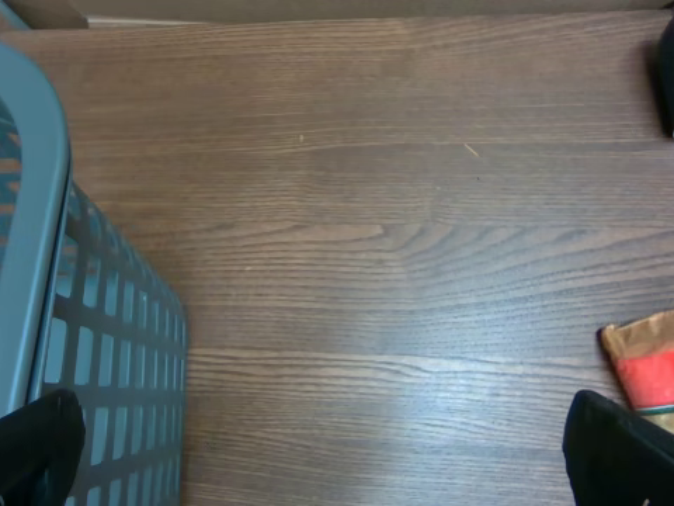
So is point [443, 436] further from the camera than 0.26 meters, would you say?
yes

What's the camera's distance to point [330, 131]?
48.0 centimeters

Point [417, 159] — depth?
46.4 centimeters

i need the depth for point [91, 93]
51.5 centimeters

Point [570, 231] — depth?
43.3 centimeters

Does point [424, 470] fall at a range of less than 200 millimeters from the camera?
no

